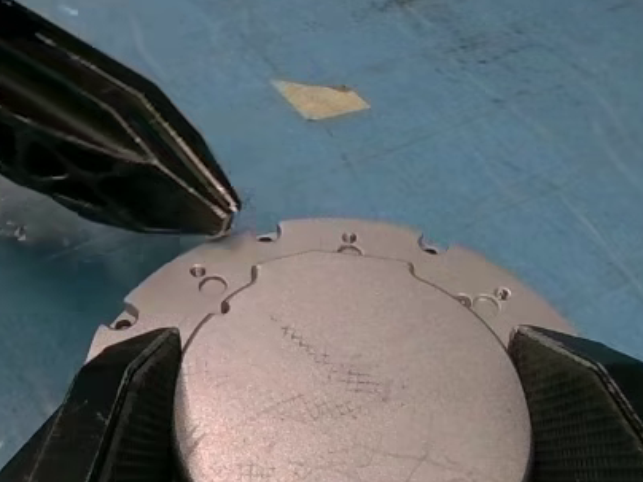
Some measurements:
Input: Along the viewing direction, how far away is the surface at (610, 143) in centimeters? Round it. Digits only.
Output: 23
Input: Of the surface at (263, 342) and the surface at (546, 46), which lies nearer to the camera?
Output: surface at (263, 342)
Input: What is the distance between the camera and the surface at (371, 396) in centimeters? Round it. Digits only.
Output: 9
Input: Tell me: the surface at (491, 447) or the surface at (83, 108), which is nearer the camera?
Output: surface at (491, 447)
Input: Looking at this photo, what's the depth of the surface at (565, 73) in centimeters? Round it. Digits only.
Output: 27
